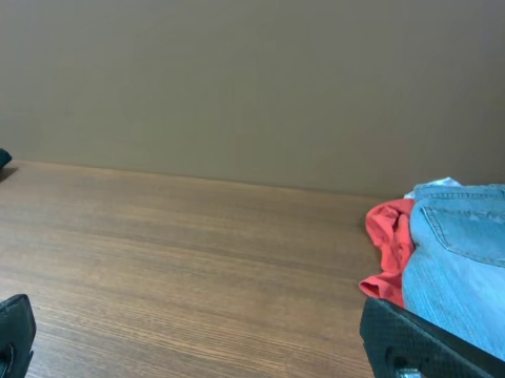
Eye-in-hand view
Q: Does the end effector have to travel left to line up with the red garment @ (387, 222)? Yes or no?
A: no
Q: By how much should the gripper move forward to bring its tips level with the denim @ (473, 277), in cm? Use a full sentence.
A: The gripper's remaining advance to be level with the denim @ (473, 277) is 19.2 centimetres.
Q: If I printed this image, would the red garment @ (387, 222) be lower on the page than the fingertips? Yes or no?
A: No.
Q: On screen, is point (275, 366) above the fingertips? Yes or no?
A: No.
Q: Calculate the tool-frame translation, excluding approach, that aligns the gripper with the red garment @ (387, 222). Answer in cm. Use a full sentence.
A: To line the gripper up with the red garment @ (387, 222) in its own frame, it should move 24.6 centimetres right and 16.3 centimetres down.
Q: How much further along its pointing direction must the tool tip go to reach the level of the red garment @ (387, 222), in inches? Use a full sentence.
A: The remaining forward travel before the fingers are even with the red garment @ (387, 222) is 13.1 inches.
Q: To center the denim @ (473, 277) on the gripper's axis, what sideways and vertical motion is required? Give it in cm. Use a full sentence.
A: Aligning the claw with the denim @ (473, 277) in the gripper's frame takes 26.0 centimetres right and 14.5 centimetres down.
